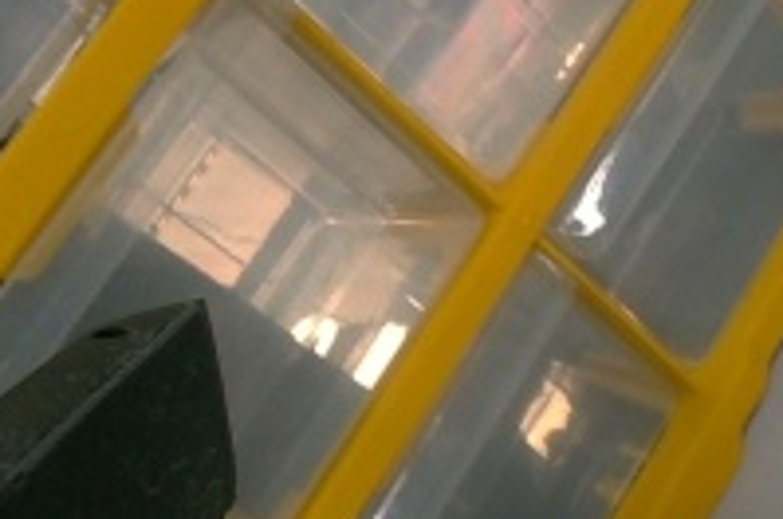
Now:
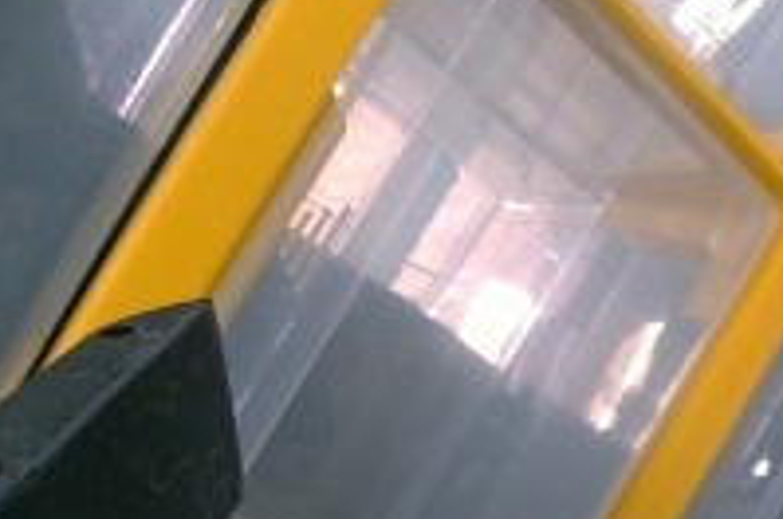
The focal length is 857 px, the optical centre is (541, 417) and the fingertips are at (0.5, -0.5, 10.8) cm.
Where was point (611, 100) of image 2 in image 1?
[362, 139]
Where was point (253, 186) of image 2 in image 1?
[64, 171]
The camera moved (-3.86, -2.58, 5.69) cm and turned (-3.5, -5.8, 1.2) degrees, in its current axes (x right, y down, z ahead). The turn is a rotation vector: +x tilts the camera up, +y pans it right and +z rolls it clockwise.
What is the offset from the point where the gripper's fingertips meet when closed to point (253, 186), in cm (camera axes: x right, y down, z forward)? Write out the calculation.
In image 1: (64, 171)
Lens distortion: small
With the camera's turn undone = (64, 171) rotated by (3.5, 5.8, -1.2) degrees = (159, 136)
Shift in x = 159 - 253 = -94 px
Pixels from centre = 159 - 541 = -382 px
Depth = (focal length * move right - pixels from centre * move ahead) / shift = (857 * (-3.86) - (-382) * 5.69) / (-94) = (-3308.02 - (-2173.58)) / (-94) = -1134.44 / (-94) = 12.1 cm
Right of the camera = (x - centre x) * depth / focal length = (253 - 541) * 12.1 / 857 = -4.1 cm
Down from the camera = (y - centre y) * depth / focal length = (186 - 417) * 12.1 / 857 = -3.3 cm
From the fingertips = (right, down, depth) - fingertips = (-4.1, -3.3, 12.1) - (0.5, -0.5, 10.8) = (-4.6, -2.8, 1.3) cm
If I closed now, would that point be between the fingertips? no
